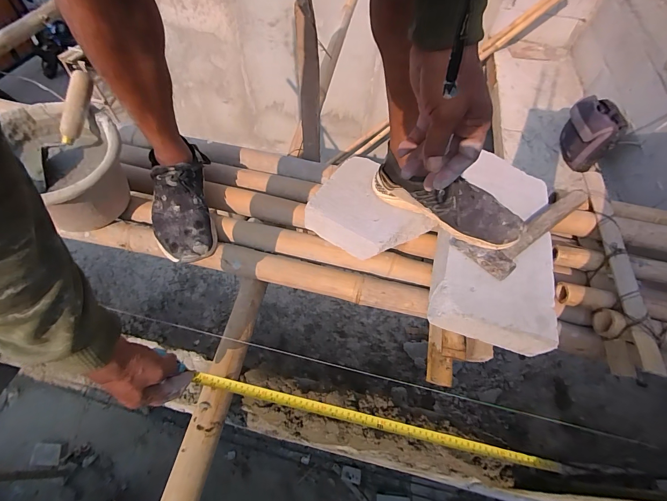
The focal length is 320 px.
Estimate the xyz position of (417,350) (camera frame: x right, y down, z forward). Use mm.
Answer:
(338, 400, 1273)

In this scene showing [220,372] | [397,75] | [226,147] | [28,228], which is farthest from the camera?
[226,147]

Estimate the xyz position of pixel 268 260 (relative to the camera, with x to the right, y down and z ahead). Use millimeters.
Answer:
(-131, 21, 643)

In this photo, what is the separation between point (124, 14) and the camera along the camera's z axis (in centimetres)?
43.7

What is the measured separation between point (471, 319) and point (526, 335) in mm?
91

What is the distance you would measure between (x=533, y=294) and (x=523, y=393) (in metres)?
0.862

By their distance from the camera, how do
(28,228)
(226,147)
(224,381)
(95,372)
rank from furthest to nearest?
(226,147)
(224,381)
(95,372)
(28,228)

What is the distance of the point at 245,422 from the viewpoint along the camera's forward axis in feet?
2.091

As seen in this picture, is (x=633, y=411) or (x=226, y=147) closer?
(x=226, y=147)

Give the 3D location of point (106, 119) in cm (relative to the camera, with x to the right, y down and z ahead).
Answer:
(-42.5, -24.5, 59.2)

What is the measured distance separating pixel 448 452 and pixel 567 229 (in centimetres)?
55.5

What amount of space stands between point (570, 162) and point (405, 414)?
1.896 meters

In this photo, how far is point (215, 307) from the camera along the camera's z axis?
1.341 meters

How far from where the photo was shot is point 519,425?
1.153 m

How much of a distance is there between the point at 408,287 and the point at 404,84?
0.364 meters

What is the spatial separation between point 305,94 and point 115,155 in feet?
1.305

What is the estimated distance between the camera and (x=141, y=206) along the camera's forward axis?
707 millimetres

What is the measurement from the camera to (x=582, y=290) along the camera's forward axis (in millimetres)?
604

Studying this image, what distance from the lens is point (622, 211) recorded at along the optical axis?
0.692 metres

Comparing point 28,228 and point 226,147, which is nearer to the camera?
point 28,228

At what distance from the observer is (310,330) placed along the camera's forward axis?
1.300 metres

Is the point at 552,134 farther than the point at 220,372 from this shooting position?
Yes

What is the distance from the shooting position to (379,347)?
1.280 m
